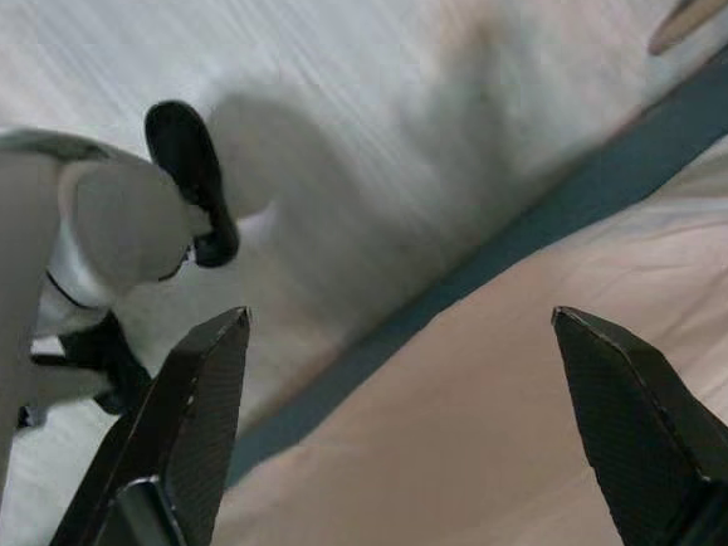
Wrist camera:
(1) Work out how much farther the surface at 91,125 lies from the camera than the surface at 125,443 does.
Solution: The surface at 91,125 sits 0.438 m further back.
